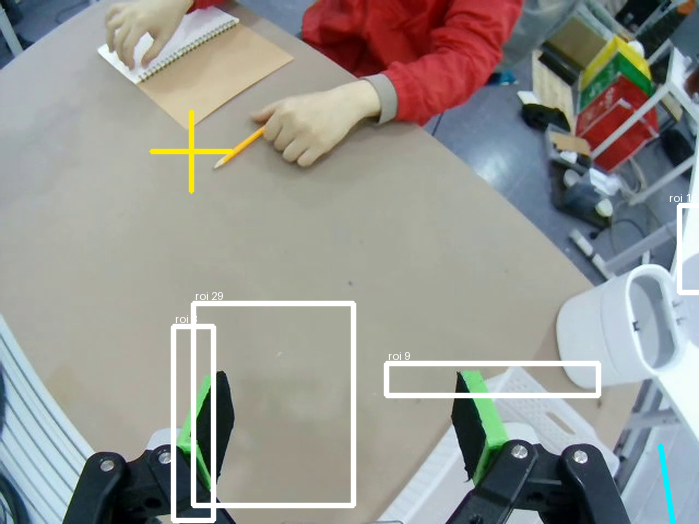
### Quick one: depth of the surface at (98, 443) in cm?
34.2 centimetres

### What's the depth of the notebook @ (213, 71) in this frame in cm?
51.9 centimetres

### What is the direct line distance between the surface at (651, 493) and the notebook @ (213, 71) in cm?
193.5 centimetres

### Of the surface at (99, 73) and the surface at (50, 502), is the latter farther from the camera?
No

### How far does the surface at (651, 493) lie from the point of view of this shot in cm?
107.0 centimetres

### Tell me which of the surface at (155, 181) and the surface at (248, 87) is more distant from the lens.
The surface at (248, 87)

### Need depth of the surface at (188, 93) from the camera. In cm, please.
49.9 centimetres

